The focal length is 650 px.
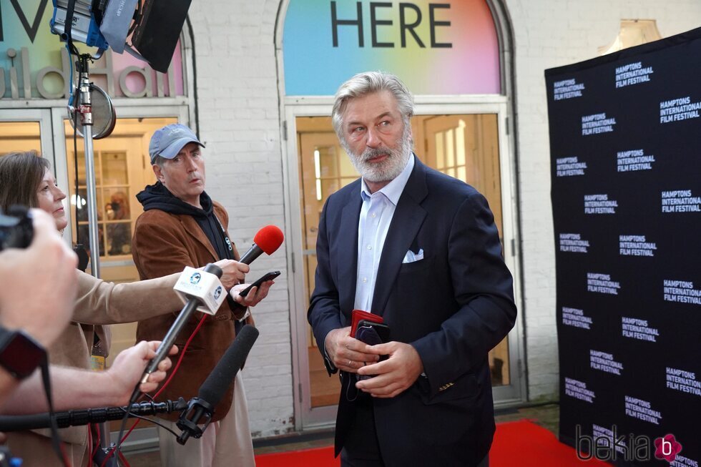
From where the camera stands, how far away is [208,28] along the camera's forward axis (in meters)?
4.30

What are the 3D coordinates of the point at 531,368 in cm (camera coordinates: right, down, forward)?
(140, 104, 498)

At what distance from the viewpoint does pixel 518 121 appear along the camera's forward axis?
4.88 m

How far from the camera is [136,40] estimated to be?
2738 mm

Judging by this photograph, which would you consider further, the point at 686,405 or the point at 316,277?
the point at 686,405

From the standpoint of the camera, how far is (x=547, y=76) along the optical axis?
3.82 m

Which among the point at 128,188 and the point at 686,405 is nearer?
the point at 686,405

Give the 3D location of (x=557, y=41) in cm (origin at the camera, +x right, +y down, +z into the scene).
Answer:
(157, -146, 492)

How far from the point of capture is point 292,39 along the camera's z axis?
4512 millimetres

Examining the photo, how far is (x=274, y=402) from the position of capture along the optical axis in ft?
14.7

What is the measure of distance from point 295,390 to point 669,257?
2593mm

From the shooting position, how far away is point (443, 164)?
4.91 m

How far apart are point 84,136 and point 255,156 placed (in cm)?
179

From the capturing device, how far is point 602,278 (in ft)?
11.7

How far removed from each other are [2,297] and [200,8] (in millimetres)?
3878

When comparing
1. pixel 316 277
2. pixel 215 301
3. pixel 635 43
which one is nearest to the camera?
pixel 215 301

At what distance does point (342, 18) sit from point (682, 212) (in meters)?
2.66

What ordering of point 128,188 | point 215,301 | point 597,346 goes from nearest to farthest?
point 215,301 → point 597,346 → point 128,188

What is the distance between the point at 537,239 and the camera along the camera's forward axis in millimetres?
4938

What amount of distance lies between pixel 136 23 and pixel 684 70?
2.46m

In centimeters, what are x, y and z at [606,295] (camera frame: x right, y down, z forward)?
(140, 34, 354)

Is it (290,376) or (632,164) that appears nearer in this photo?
(632,164)

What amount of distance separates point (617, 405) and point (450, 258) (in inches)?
87.1
